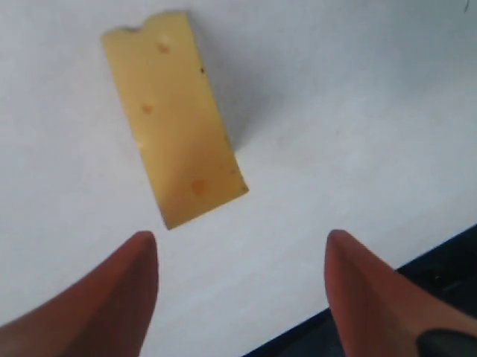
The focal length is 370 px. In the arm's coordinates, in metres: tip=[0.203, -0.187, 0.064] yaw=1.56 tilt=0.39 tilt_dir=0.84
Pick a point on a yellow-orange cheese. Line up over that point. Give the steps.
Yellow-orange cheese: at (172, 118)
Where the gripper would land: (199, 153)
Gap right in the picture ~ -0.013 m
Gap up in the picture ~ 0.035 m
Picture right, in the arm's axes = (cos(yaw), sin(yaw)) = (cos(1.56), sin(1.56)) = (0.011, 1.000)
Picture up, in the arm's axes = (-sin(yaw), cos(yaw)) = (-1.000, 0.011)
Move = gap right * picture right + gap up * picture up = -0.013 * (0.011, 1.000) + 0.035 * (-1.000, 0.011) = (-0.035, -0.013) m
New position = tip + move = (0.203, -0.187) + (-0.035, -0.013) = (0.168, -0.200) m
Length of the move = sqrt((-0.035)**2 + (-0.013)**2) = 0.037 m
Lined up to begin with (within 0.02 m)? 0.037 >= 0.02, so no
